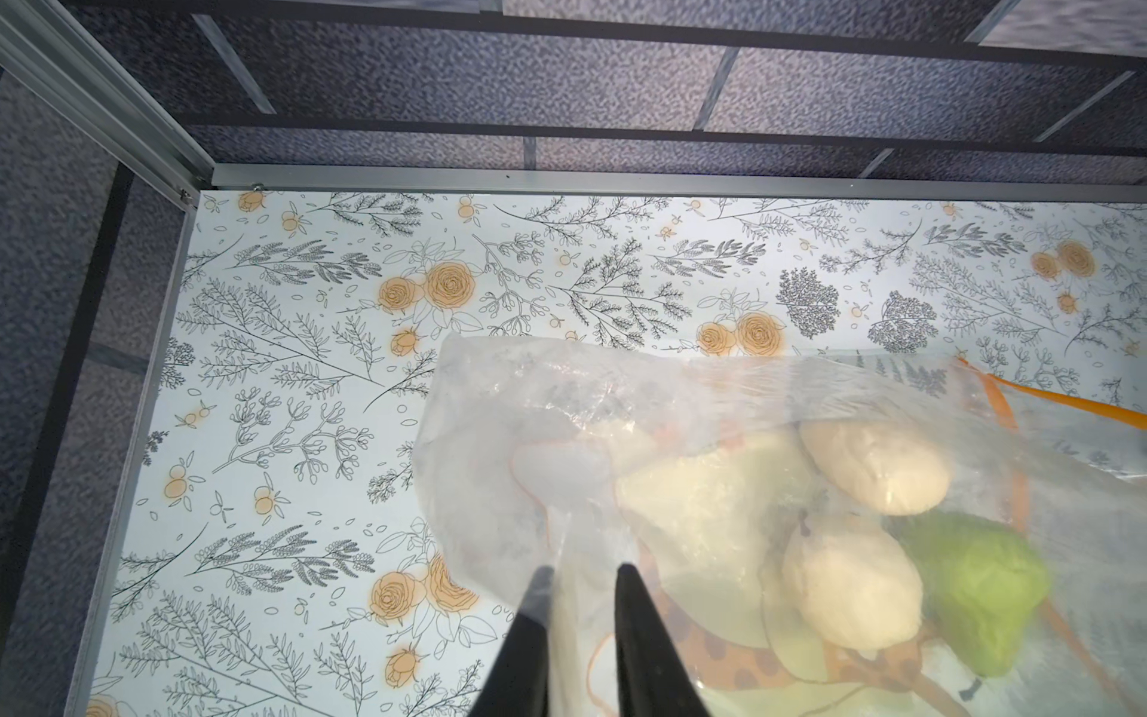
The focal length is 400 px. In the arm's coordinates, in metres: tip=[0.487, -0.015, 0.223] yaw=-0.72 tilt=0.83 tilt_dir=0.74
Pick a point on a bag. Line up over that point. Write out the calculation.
Bag: at (874, 546)
Spot straight below the gripper: (547, 537)
Gap right in the image ≈ 0.173 m
Gap up in the image ≈ -0.002 m
Image right, in the arm's axes = (cos(yaw), sin(yaw)) = (cos(-0.72), sin(-0.72)) = (0.752, -0.659)
Image up, in the arm's axes = (-sin(yaw), cos(yaw)) = (0.659, 0.752)
Move = gap right · image right + gap up · image up = 0.173 · (0.752, -0.659) + (-0.002) · (0.659, 0.752) = (0.129, -0.116) m
Target = tip + move = (0.487, -0.015) + (0.129, -0.116) = (0.616, -0.131) m
Distance to move = √(0.129² + (-0.116)²) = 0.173 m
Lined up to begin with (within 0.02 m)? 0.173 ≥ 0.02, so no
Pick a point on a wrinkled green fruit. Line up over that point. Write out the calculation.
Wrinkled green fruit: at (986, 576)
Spot straight below the gripper: (547, 537)
Gap right in the image ≈ 0.243 m
Gap up in the image ≈ -0.018 m
Image right, in the arm's axes = (cos(yaw), sin(yaw)) = (cos(-0.72), sin(-0.72)) = (0.752, -0.659)
Image up, in the arm's axes = (-sin(yaw), cos(yaw)) = (0.659, 0.752)
Move = gap right · image right + gap up · image up = 0.243 · (0.752, -0.659) + (-0.018) · (0.659, 0.752) = (0.171, -0.174) m
Target = tip + move = (0.487, -0.015) + (0.171, -0.174) = (0.658, -0.189) m
Distance to move = √(0.171² + (-0.174)²) = 0.244 m
Lined up to begin with (within 0.02 m)? 0.244 ≥ 0.02, so no
